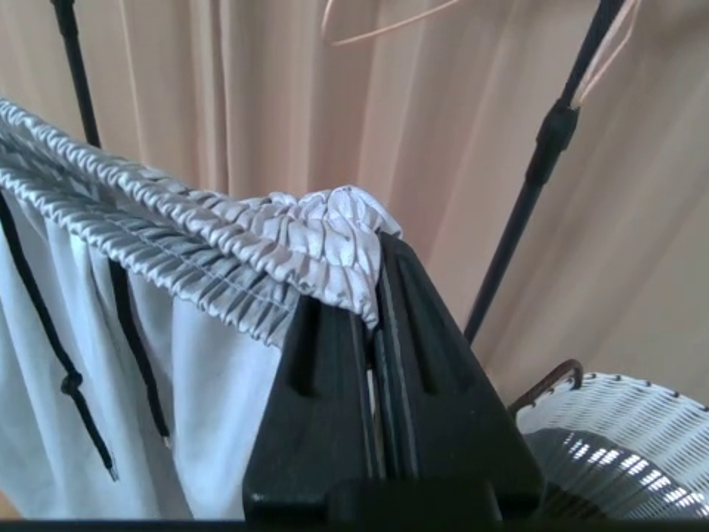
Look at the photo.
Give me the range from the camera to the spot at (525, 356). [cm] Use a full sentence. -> In camera coordinates, the spot at (525, 356) has a depth of 114.8 cm.
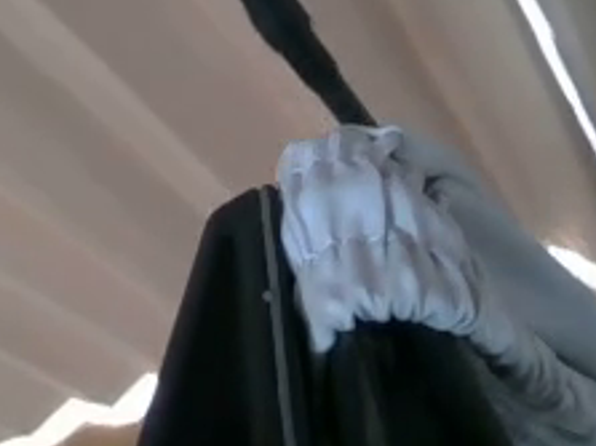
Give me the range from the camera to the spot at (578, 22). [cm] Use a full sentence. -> In camera coordinates, the spot at (578, 22) has a depth of 95.7 cm.
